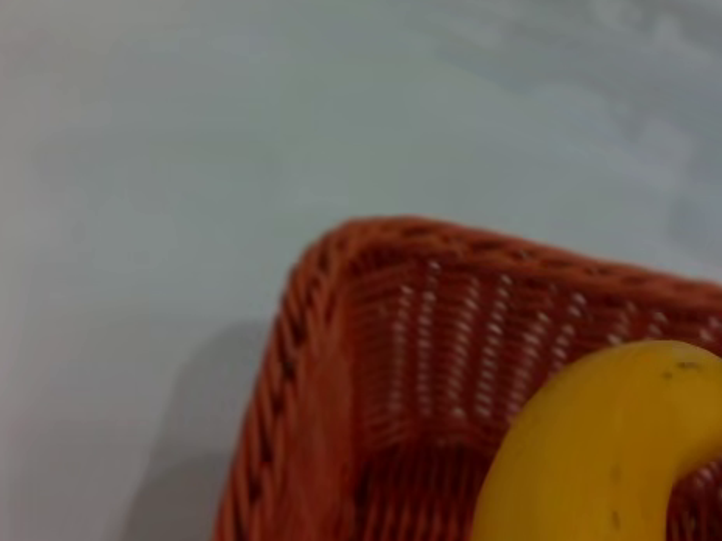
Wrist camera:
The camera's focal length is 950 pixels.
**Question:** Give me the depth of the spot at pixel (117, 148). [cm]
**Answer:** about 47.7 cm

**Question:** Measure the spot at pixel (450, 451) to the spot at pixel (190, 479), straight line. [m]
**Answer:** about 0.105 m

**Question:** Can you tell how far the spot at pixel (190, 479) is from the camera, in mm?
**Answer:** about 380 mm

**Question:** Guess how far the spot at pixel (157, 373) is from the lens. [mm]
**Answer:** about 406 mm

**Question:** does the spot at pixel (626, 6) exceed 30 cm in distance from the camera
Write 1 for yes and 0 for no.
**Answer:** 1

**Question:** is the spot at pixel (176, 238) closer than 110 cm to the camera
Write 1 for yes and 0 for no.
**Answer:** 1

